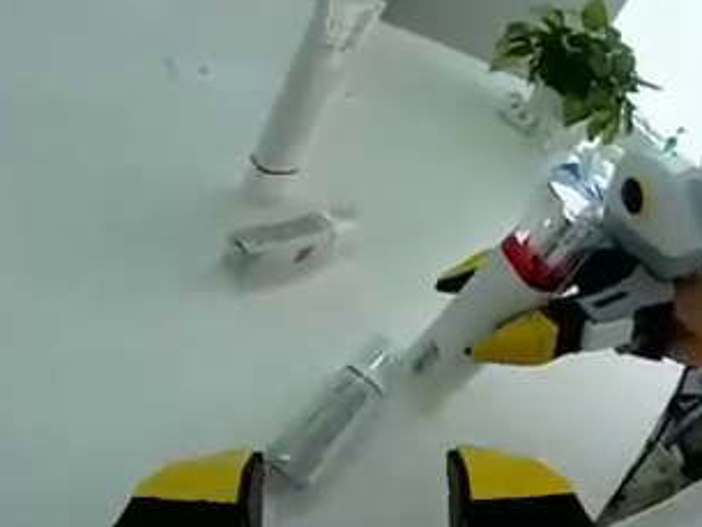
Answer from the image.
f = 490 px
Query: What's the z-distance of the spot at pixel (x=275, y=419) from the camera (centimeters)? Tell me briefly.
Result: The camera is 25.8 centimetres from the spot at pixel (x=275, y=419).
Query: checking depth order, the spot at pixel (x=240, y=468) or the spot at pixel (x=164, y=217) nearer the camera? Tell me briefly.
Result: The closer one is the spot at pixel (x=240, y=468).
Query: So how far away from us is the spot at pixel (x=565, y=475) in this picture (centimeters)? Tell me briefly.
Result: 32.3 centimetres, roughly.
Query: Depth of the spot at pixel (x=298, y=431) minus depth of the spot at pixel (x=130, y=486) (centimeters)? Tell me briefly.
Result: 3.9 centimetres more distance.
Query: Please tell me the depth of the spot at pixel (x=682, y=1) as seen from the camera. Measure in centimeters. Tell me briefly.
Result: Somewhere near 177.9 centimetres.
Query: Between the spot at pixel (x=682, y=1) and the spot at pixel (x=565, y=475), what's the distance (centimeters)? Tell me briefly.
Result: Just about 257.7 centimetres.
